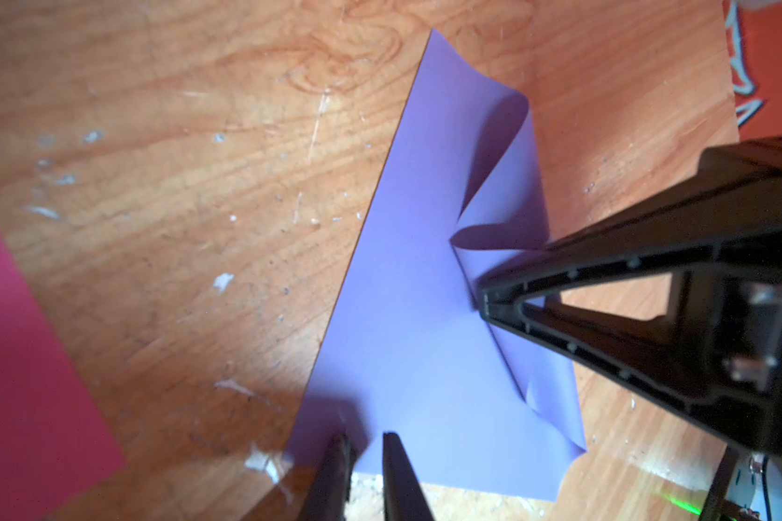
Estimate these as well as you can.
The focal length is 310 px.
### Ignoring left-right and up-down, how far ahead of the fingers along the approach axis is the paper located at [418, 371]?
0.022 m

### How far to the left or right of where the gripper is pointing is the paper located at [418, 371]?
0.021 m to the right

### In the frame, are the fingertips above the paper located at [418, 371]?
no

